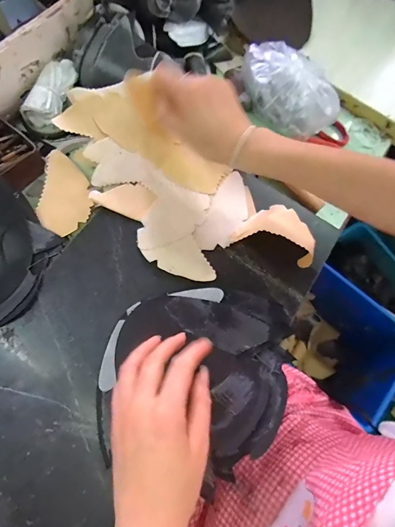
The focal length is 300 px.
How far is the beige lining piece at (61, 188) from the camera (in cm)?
42.5
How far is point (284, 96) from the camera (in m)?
0.448
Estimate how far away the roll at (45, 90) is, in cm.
46.3
